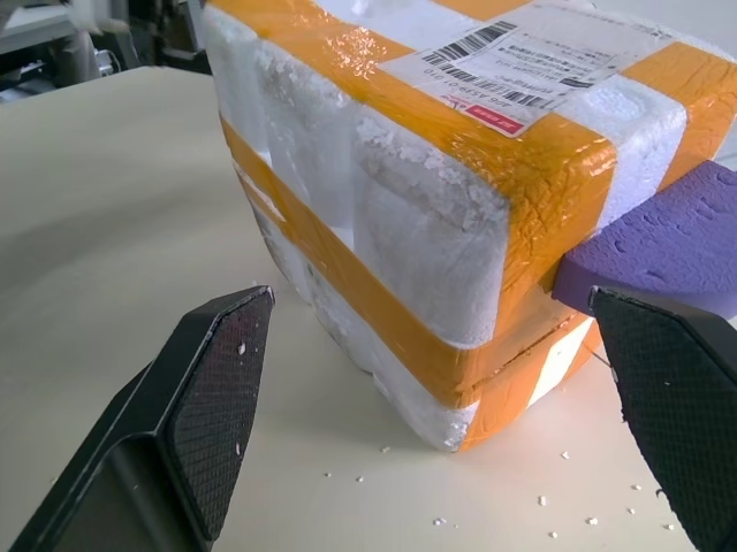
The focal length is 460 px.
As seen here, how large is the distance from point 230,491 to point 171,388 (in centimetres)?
2.5

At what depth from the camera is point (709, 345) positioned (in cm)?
6.7

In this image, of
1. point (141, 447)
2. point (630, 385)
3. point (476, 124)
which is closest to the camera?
point (141, 447)

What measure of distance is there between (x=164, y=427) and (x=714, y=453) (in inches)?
3.00

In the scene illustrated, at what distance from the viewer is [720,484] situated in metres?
0.064

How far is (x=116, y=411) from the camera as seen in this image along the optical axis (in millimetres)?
61

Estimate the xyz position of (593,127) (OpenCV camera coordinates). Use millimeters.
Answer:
(60, -39, 117)

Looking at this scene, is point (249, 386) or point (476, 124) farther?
point (476, 124)

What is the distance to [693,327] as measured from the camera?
71 mm

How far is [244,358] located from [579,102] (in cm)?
11.2

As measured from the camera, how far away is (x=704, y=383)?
0.066m

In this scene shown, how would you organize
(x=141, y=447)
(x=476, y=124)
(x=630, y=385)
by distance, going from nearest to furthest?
(x=141, y=447) < (x=630, y=385) < (x=476, y=124)

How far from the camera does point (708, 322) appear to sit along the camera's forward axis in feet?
0.238

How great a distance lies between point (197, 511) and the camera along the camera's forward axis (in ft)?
0.212

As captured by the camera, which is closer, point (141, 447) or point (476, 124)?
point (141, 447)

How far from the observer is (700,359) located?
0.219 feet

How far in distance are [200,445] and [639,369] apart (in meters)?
0.077

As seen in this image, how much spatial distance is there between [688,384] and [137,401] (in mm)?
81

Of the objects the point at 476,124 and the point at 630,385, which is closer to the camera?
the point at 630,385

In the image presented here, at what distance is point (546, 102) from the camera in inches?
4.92

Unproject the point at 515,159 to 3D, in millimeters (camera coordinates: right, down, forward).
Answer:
(36, -28, 107)

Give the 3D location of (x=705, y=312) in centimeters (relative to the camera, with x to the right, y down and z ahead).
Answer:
(5.8, 0.6, 7.6)
